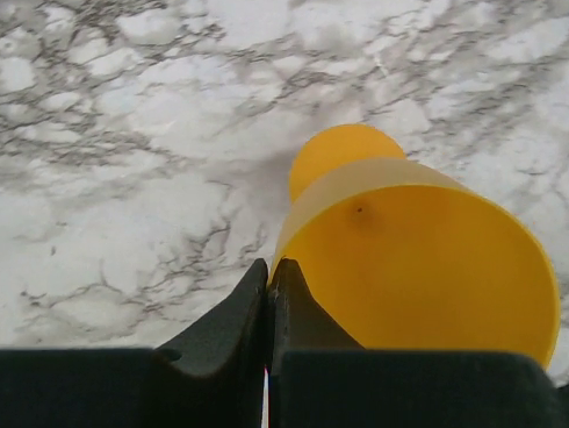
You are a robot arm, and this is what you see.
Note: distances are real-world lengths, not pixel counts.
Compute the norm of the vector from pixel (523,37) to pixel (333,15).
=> ~0.149m
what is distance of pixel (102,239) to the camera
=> ~0.315m
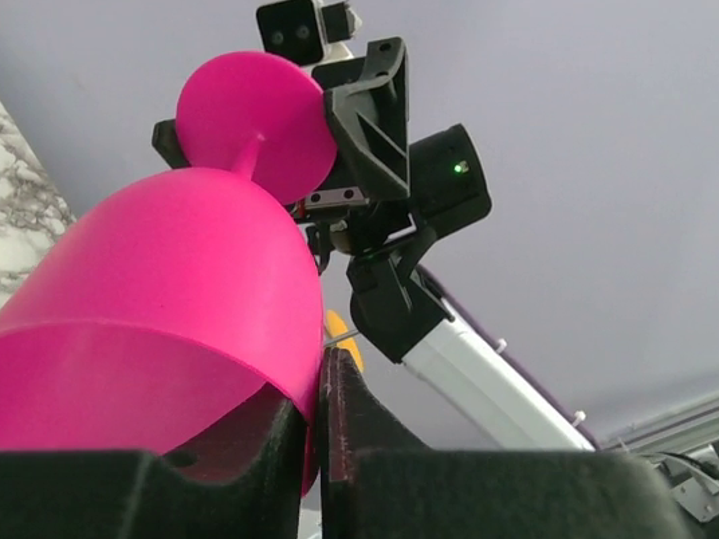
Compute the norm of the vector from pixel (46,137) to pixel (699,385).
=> ~0.967m
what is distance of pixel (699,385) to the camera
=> ~0.759m
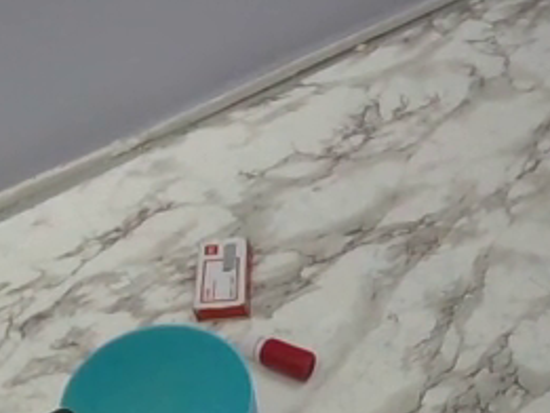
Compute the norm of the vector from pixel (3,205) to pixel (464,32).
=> ~0.460m
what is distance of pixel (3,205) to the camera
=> ~0.729m
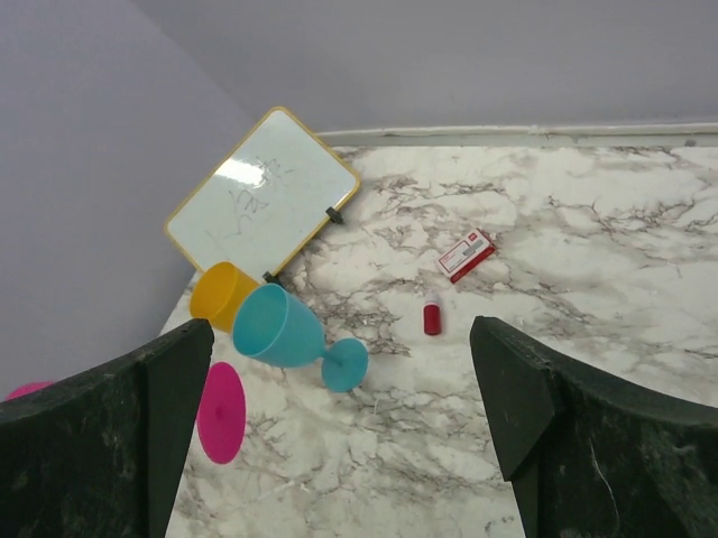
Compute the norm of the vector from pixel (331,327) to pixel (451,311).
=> ~0.182m
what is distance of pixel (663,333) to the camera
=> ~0.413m
